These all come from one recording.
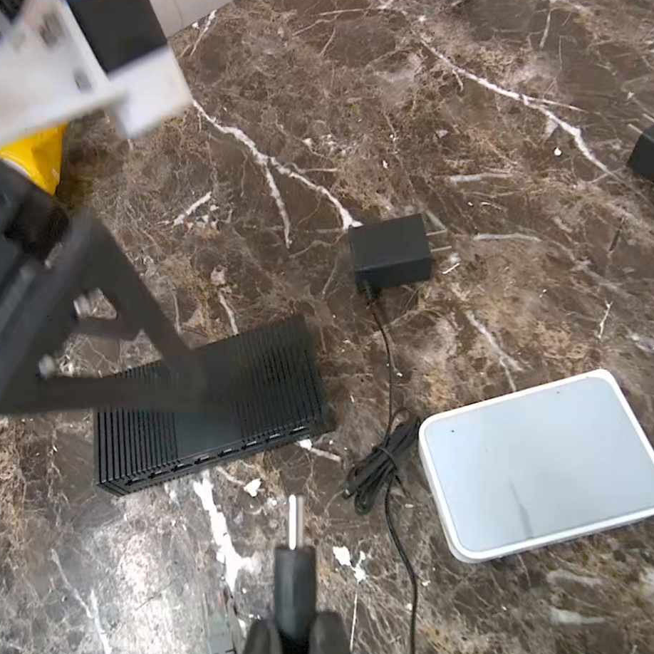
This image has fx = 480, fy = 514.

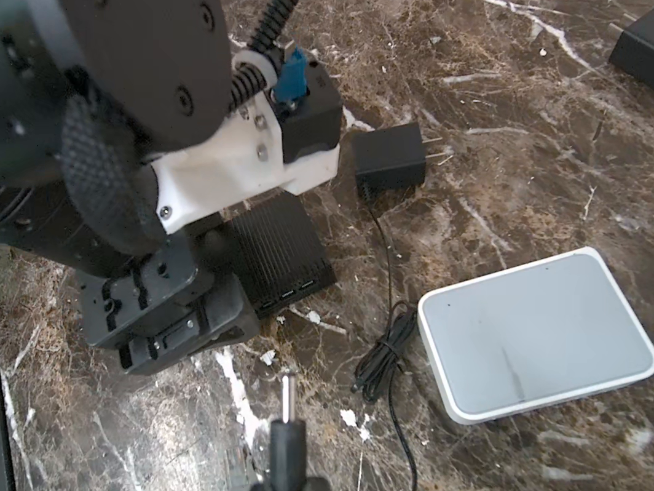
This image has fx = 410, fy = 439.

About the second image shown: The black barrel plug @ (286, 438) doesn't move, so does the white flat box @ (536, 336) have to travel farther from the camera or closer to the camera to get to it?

Closer

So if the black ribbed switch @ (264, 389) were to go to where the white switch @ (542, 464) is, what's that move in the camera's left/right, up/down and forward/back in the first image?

14.0 cm right, 3.3 cm down, 4.2 cm back

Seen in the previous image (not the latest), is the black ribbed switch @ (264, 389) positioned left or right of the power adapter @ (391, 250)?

Left

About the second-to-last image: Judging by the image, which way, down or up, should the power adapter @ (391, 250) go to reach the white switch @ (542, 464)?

Down

